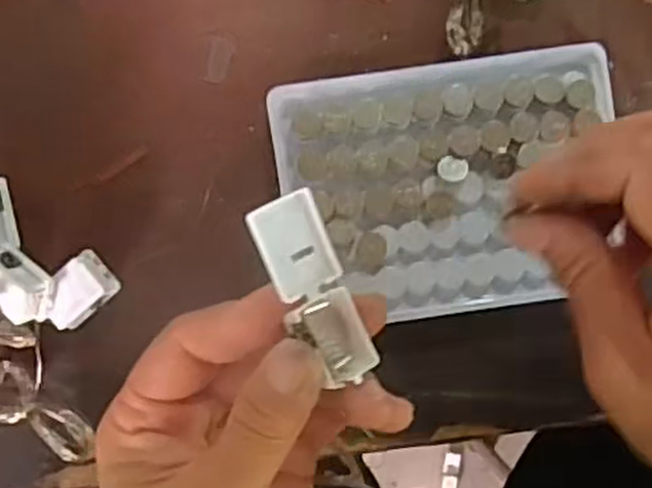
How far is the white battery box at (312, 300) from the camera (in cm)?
22.6
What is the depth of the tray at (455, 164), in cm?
30.9
